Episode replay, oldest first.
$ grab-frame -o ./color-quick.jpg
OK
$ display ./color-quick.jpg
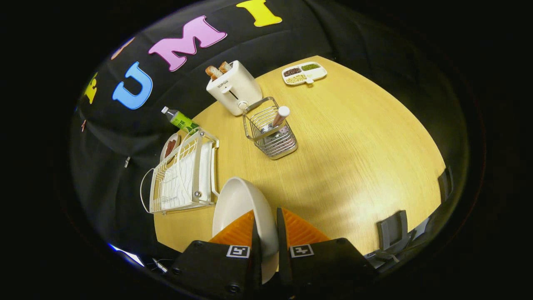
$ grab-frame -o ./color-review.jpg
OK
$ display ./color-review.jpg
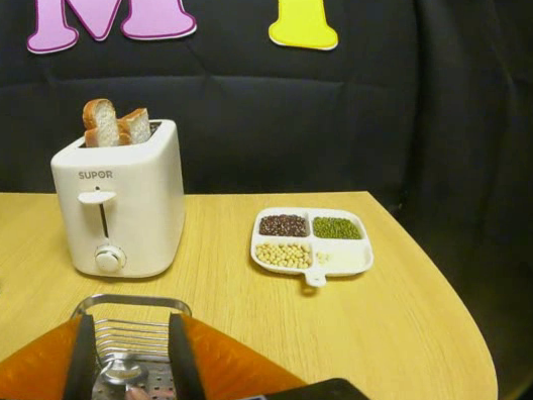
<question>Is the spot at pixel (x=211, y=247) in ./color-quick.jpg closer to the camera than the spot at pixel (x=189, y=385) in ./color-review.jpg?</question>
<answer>Yes.</answer>
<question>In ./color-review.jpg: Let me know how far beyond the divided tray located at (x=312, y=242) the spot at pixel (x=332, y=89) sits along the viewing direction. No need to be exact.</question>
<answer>26 centimeters.</answer>
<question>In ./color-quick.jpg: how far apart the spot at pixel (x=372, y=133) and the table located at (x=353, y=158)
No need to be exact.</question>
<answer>8 centimeters.</answer>
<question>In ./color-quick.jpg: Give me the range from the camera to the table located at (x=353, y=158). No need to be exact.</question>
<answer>23 centimeters.</answer>
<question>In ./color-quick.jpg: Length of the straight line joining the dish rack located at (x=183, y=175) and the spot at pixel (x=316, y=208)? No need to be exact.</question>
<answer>47 centimeters.</answer>
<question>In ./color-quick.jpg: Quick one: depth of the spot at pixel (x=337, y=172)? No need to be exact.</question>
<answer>23 centimeters.</answer>
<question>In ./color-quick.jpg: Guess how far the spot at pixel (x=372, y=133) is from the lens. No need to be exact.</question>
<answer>22 centimeters.</answer>
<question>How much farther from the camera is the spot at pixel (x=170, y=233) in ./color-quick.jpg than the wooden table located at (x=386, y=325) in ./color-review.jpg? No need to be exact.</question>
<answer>6 centimeters.</answer>
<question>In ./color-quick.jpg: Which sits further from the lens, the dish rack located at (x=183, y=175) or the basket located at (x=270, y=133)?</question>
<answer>The dish rack.</answer>
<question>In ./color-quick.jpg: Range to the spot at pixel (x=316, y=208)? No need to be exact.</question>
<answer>22 centimeters.</answer>
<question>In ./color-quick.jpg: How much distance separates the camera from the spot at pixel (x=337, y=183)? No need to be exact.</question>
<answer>22 centimeters.</answer>
